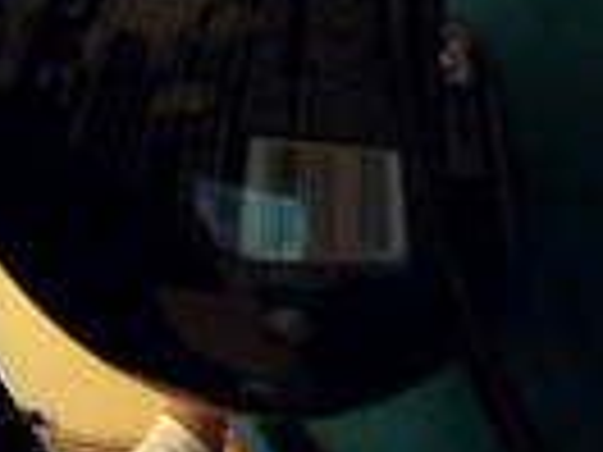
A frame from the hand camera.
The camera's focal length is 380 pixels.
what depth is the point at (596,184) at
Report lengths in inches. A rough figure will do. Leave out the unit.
3

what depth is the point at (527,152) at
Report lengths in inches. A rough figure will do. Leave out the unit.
4

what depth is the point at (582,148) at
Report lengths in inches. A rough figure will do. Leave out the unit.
3

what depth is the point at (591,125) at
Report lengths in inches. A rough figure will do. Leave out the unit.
3

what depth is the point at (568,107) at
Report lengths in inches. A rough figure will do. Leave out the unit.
3

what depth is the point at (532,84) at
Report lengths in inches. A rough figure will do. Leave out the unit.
4

